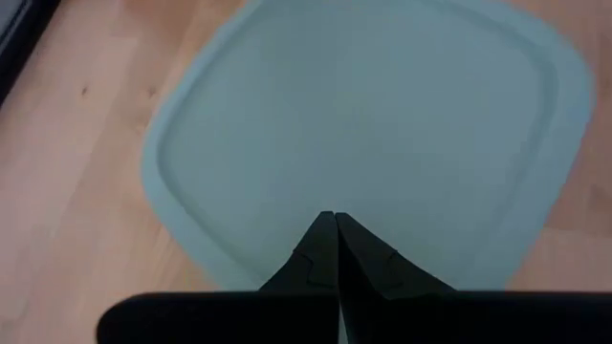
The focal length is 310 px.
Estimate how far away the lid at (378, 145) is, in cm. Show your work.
Actual span ≈ 28.0 cm
Endpoints: (144, 145), (579, 145)
Span in the image = 579 − 144 = 435 px
Depth = focal length × actual span ÷ span in the image = 310 × 28.0 ÷ 435 = 20.0 cm
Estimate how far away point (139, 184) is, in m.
0.222
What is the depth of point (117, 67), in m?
0.268
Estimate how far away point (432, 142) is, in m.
0.190
